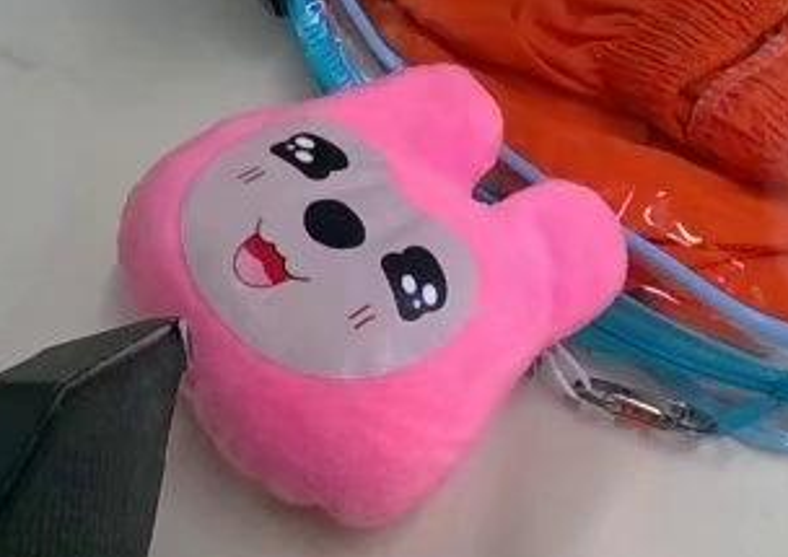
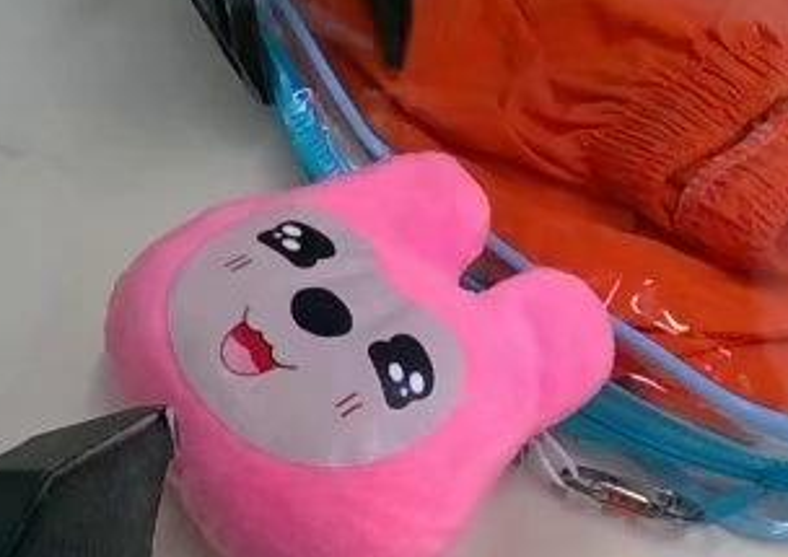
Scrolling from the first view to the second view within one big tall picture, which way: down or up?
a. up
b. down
a. up
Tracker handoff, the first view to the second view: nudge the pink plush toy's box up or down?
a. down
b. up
a. down
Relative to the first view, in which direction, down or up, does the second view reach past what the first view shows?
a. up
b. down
a. up
